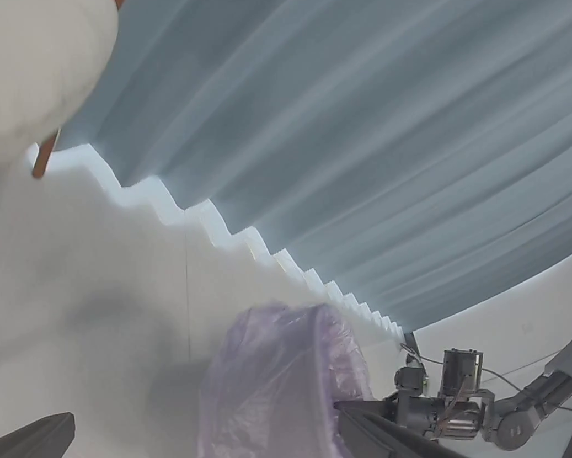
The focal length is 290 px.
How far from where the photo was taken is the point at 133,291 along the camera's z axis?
0.53 meters

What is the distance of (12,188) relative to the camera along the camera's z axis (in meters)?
0.40

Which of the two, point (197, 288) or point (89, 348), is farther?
point (197, 288)

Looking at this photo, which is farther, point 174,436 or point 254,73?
point 254,73

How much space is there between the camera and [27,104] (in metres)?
0.07

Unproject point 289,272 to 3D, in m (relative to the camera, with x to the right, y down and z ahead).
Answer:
(0.019, 0.177, 1.171)

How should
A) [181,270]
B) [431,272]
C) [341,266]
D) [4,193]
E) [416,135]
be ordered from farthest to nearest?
[431,272] > [341,266] > [416,135] > [181,270] > [4,193]

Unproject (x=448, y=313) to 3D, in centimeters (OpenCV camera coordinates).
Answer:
(131.3, 61.2, 215.8)

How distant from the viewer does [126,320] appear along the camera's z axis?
18.89 inches

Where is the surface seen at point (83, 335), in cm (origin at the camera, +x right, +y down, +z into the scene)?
(-34.9, 18.3, 39.0)

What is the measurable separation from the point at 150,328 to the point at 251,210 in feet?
1.51

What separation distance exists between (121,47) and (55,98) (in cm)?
48.7

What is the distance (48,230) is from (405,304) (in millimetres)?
1919

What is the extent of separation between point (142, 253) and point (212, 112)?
37.2 cm

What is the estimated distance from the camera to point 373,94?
0.69 m

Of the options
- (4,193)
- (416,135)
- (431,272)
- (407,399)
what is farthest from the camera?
(431,272)

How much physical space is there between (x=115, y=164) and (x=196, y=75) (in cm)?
29.4

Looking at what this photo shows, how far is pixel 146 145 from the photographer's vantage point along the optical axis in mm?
564

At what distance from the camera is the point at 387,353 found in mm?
1817

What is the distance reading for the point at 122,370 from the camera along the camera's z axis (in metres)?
0.42

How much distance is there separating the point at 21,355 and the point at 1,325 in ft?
0.19

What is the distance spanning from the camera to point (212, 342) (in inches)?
25.36

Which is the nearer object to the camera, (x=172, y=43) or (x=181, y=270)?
(x=172, y=43)
